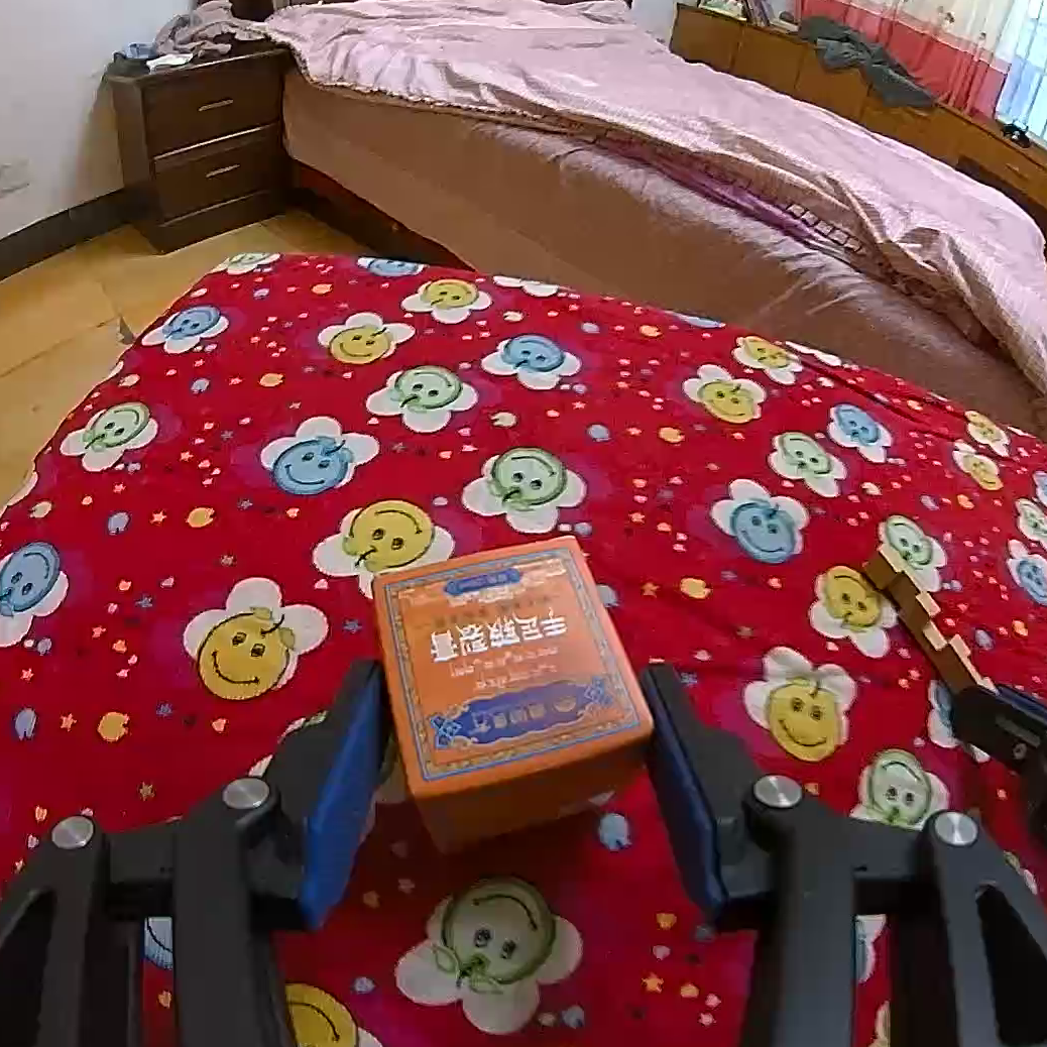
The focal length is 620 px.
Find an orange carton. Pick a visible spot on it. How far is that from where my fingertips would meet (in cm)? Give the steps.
Where the fingertips would meet: at (519, 677), depth ≈ 13.1 cm
Orange carton: at (518, 706), depth ≈ 10.2 cm
Ahead = object depth − fingertip depth = 10.2 − 13.1 = -2.9 cm
Right of the fingertips ≈ 0.0 cm
Down from the fingertips ≈ -0.2 cm
Straight-line distance = √(ahead² + right² + down²) = √((-2.9)² + 0.0² + (-0.2)²) = 2.9 cm
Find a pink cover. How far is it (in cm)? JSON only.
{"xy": [496, 55], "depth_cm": 119.3}
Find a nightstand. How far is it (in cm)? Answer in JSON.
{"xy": [200, 133], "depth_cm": 120.0}
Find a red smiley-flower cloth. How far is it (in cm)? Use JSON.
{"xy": [165, 602], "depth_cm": 15.9}
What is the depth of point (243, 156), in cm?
133.1
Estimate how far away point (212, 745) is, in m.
0.135
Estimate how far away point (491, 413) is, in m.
0.234
